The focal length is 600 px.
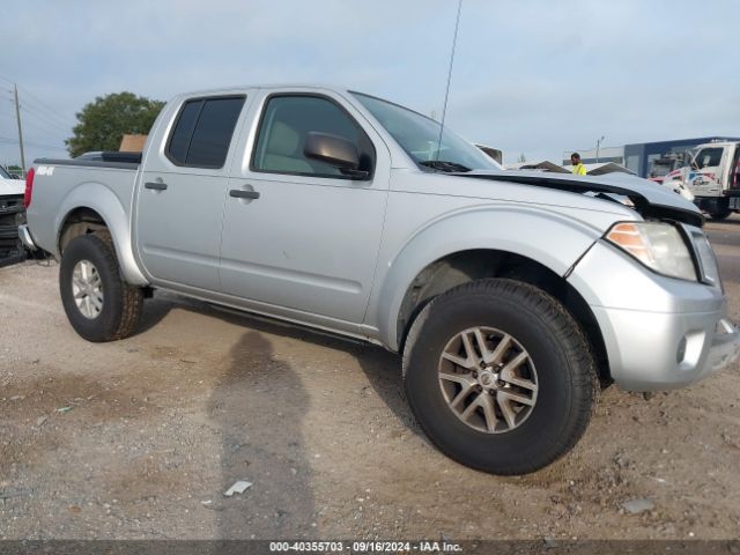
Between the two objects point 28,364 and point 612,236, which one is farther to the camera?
point 28,364

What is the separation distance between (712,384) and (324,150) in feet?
9.63

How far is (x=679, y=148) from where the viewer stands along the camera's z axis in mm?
32625

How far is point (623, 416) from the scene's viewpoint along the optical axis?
3424 millimetres

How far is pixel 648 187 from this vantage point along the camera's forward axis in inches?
115

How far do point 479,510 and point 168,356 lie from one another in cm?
280

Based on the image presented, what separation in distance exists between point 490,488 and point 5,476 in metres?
2.20

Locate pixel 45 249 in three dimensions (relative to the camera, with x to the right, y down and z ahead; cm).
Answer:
(-275, -24, 511)

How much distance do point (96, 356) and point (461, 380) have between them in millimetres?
2950

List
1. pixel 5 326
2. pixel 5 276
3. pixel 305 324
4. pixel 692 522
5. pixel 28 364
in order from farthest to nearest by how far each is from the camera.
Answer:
pixel 5 276, pixel 5 326, pixel 28 364, pixel 305 324, pixel 692 522

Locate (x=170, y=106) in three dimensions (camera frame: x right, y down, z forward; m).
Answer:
(-1.47, -1.26, 4.45)

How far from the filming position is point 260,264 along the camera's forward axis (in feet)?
11.8

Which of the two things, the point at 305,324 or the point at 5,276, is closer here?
the point at 305,324

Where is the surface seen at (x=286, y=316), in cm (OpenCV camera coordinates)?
(-51, 24, 366)

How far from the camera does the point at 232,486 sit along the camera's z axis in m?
2.69

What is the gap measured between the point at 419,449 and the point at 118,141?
55502 millimetres

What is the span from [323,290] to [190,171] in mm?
1382

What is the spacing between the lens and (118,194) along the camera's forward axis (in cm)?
440

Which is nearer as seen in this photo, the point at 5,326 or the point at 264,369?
the point at 264,369

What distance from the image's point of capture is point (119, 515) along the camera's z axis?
2459mm

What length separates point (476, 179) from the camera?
2920mm

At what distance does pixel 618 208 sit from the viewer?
2.56 metres

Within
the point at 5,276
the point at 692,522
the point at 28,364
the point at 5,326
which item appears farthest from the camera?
the point at 5,276
